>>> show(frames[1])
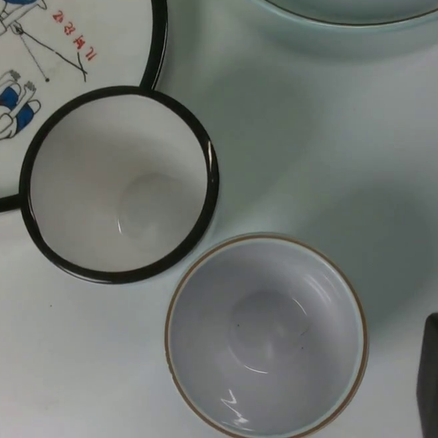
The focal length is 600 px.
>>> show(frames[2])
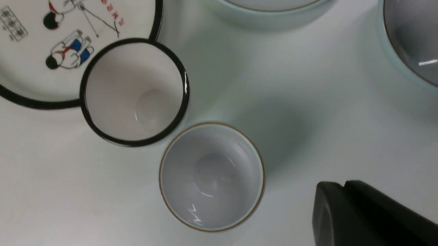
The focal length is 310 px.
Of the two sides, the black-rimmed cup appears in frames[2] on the left.
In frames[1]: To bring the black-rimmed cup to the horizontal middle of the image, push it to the right.
